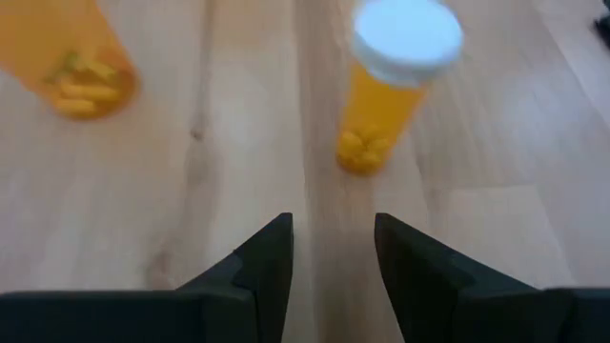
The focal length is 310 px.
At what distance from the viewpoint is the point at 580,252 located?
11.1 centimetres

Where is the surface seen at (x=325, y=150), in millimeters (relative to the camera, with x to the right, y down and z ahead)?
(7, -10, 125)

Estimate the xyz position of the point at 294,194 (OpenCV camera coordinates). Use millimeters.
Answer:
(-5, 8, 116)

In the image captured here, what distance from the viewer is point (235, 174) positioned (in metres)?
0.118

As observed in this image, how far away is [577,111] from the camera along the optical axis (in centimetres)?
14.0

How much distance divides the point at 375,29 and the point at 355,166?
5.6 cm

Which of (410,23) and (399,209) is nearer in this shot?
(410,23)

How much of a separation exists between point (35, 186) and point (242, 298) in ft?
0.354

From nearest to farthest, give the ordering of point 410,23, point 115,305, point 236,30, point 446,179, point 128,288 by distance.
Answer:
1. point 115,305
2. point 410,23
3. point 128,288
4. point 446,179
5. point 236,30

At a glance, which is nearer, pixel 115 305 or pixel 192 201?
pixel 115 305

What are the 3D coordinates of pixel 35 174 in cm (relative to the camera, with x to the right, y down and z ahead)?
(-10.2, 0.0, 11.4)

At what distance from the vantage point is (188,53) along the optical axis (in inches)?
5.66

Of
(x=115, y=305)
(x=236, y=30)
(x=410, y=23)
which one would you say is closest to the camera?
(x=115, y=305)

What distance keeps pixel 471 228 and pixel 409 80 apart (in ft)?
0.227

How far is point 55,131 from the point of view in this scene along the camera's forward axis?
12.3cm

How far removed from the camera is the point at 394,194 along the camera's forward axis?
0.118 m

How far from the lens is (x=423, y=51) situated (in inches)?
2.71

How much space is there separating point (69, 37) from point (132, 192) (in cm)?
5.7

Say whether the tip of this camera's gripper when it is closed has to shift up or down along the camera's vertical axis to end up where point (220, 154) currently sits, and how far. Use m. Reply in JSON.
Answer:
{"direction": "up", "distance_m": 0.027}

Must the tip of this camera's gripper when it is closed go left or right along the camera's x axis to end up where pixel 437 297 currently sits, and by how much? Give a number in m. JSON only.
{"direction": "right", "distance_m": 0.017}

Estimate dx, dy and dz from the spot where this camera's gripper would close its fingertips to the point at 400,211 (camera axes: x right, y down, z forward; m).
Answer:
(0.025, -0.005, 0.005)

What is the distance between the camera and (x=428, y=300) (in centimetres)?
6.9

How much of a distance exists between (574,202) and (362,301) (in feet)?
0.308

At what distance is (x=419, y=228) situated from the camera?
4.42 inches

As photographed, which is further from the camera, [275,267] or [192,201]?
[192,201]

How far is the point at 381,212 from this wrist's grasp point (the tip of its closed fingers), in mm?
19
